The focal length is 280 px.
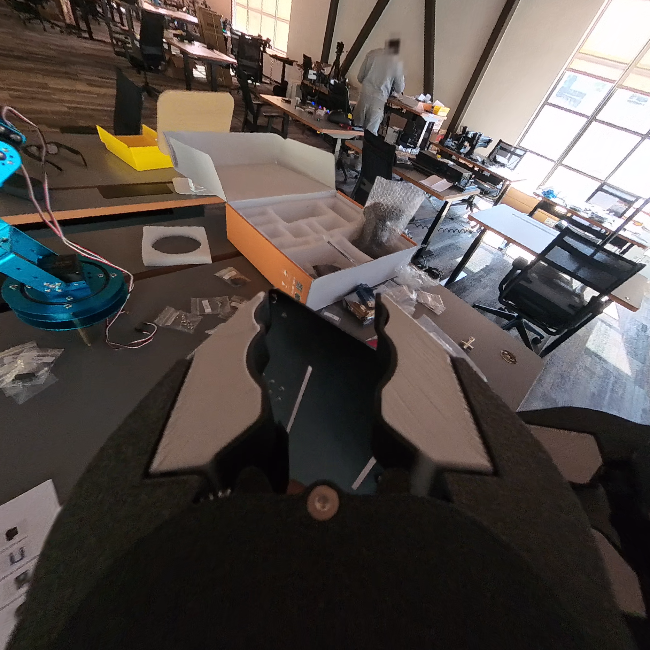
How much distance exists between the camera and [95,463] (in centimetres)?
6.2

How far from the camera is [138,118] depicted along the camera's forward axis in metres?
1.690

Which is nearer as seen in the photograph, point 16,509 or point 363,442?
point 16,509

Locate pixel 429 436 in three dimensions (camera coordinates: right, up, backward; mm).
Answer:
(25, -27, -68)

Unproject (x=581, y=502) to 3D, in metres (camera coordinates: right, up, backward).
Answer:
(0.125, -0.086, -0.137)

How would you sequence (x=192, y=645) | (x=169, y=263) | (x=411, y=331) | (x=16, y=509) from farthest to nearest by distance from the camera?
(x=169, y=263) > (x=16, y=509) > (x=411, y=331) > (x=192, y=645)

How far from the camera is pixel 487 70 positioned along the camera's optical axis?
4888mm

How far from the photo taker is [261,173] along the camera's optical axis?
0.798m

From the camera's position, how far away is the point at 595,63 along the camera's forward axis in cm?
407.5

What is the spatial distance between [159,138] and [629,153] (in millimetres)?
6396

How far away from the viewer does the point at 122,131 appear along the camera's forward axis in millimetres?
1869

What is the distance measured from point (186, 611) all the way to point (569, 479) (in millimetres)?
160

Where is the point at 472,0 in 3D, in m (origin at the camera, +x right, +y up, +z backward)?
(2.498, 5.473, -4.616)

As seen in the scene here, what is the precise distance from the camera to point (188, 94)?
3.349ft

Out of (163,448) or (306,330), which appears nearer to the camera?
(163,448)

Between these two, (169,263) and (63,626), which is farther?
(169,263)

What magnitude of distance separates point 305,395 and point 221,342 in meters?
0.052

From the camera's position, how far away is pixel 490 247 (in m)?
3.772

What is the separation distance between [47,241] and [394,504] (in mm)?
714

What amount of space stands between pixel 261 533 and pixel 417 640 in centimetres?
2.6

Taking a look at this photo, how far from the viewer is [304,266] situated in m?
0.569

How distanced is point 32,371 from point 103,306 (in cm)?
11.0

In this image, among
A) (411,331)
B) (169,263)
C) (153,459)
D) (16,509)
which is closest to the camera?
(153,459)
